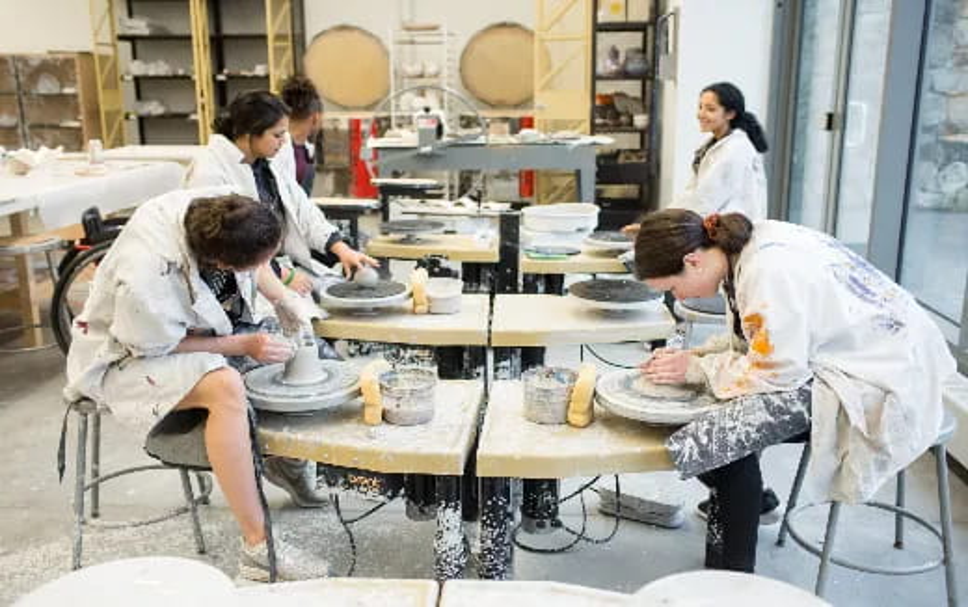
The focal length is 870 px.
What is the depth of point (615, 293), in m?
2.46
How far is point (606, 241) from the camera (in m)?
3.29
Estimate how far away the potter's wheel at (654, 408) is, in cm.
174.2
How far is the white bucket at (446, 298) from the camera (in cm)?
245.5
